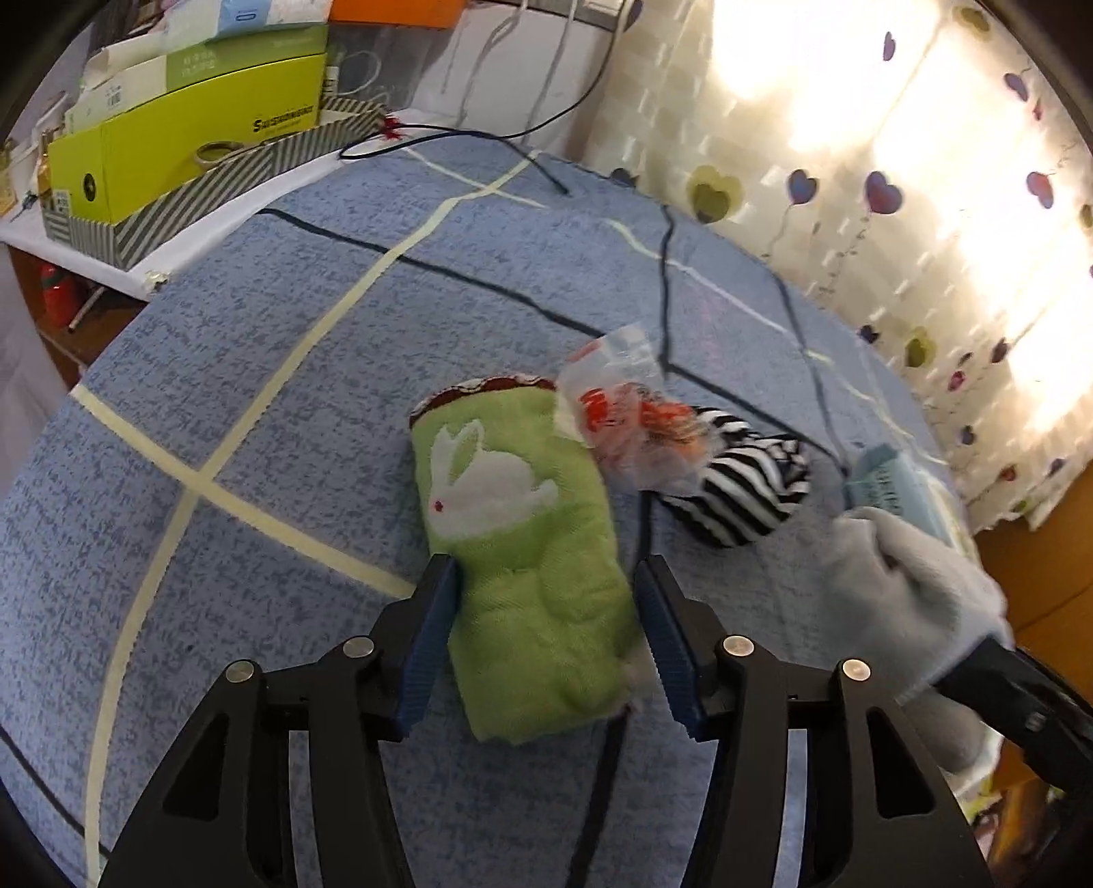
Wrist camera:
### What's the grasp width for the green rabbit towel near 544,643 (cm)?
around 4.4 cm

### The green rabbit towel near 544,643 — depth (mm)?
around 102 mm

